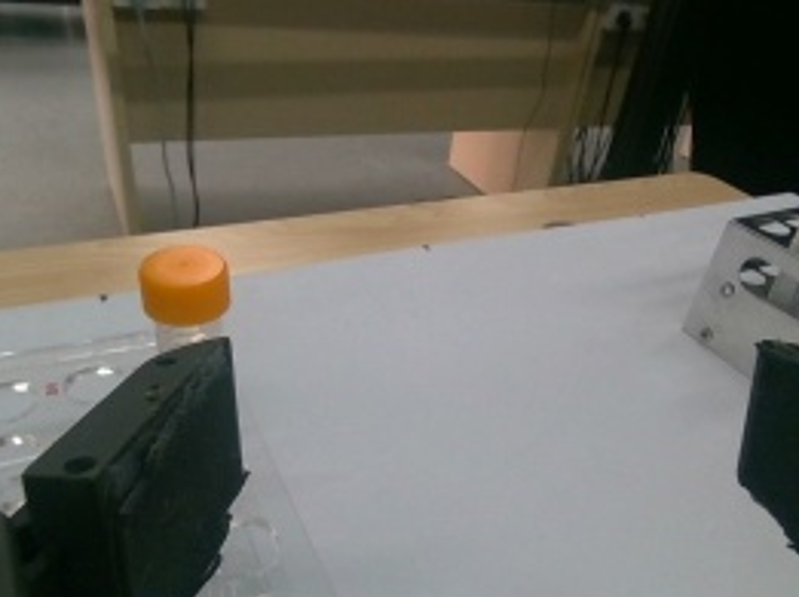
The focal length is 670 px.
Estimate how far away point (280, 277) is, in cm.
39.3
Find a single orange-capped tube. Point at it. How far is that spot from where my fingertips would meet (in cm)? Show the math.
Where the fingertips would meet: at (480, 378), depth ≈ 11.2 cm
Single orange-capped tube: at (185, 292), depth ≈ 15.5 cm
Forward = object depth - fingertip depth = 15.5 - 11.2 = 4.3 cm
Right of the fingertips ≈ -6.5 cm
Down from the fingertips ≈ -1.9 cm
Total distance = √(forward² + right² + down²) = √(4.3² + (-6.5)² + (-1.9)²) = 8.0 cm
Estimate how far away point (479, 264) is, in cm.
43.4
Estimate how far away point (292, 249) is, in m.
0.459
